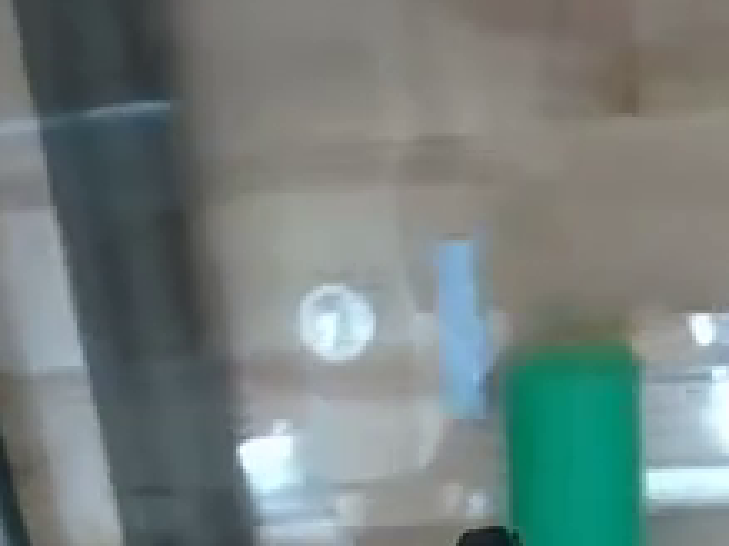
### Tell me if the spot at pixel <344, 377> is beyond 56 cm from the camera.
No.

